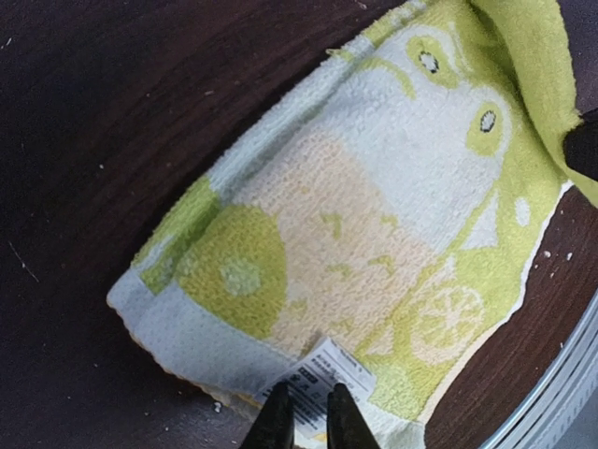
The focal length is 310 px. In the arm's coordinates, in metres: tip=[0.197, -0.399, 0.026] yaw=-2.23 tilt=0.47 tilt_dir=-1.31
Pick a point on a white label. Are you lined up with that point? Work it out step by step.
White label: at (329, 365)
Spot straight below the gripper: (309, 396)
Error right in the image ~ 0.007 m
Error up in the image ~ 0.011 m
Image right, in the arm's axes = (cos(yaw), sin(yaw)) = (cos(-2.23), sin(-2.23)) = (-0.612, -0.790)
Image up, in the arm's axes = (-sin(yaw), cos(yaw)) = (0.790, -0.612)
Move = error right * image right + error up * image up = 0.007 * (-0.612, -0.790) + 0.011 * (0.790, -0.612) = (0.004, -0.012) m
Target = tip + move = (0.197, -0.399) + (0.004, -0.012) = (0.201, -0.411) m
Distance to move = sqrt(0.004**2 + (-0.012)**2) = 0.013 m
Lined up (within 0.02 m)? 0.013 < 0.02, so yes
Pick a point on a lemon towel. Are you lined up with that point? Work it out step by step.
Lemon towel: at (375, 219)
Spot straight below the gripper: (309, 396)
Error right in the image ~ 0.020 m
Error up in the image ~ 0.057 m
Image right, in the arm's axes = (cos(yaw), sin(yaw)) = (cos(-2.23), sin(-2.23)) = (-0.612, -0.790)
Image up, in the arm's axes = (-sin(yaw), cos(yaw)) = (0.790, -0.612)
Move = error right * image right + error up * image up = 0.020 * (-0.612, -0.790) + 0.057 * (0.790, -0.612) = (0.033, -0.051) m
Target = tip + move = (0.197, -0.399) + (0.033, -0.051) = (0.230, -0.450) m
Distance to move = sqrt(0.033**2 + (-0.051)**2) = 0.061 m
Lined up (within 0.02 m)? 0.061 >= 0.02, so no
